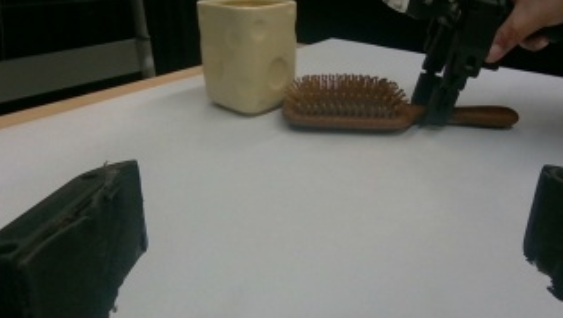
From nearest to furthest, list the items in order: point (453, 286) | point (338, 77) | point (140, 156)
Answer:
point (453, 286)
point (140, 156)
point (338, 77)

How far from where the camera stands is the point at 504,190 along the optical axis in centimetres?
28.8

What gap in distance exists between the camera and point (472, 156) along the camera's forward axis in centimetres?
33.7

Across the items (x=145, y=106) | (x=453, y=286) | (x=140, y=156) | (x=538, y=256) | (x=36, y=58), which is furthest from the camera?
(x=36, y=58)

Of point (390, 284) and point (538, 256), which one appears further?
point (390, 284)

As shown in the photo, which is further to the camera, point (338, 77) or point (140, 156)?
point (338, 77)

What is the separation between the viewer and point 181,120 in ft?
1.330

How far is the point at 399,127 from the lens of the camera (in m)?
0.366

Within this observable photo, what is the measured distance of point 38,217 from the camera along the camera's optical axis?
66mm

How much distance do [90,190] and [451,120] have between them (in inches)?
14.89

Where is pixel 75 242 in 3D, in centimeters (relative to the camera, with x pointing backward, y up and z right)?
(-6.7, -1.4, -3.5)

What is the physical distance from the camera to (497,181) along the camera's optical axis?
299mm

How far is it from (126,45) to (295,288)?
1832 mm

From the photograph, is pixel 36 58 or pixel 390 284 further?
pixel 36 58

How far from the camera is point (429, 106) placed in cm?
36.8

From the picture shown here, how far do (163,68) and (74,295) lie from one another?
251.6 centimetres

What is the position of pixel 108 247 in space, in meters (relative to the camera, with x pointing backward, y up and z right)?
(-0.077, -0.017, -0.034)

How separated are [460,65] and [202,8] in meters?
0.249

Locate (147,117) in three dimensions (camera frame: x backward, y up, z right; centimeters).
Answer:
(-41.5, 4.4, -14.1)

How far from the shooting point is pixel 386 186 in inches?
11.55

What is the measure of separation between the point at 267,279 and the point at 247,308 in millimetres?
21

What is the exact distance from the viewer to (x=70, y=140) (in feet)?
1.195

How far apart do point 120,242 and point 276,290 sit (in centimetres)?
13.6
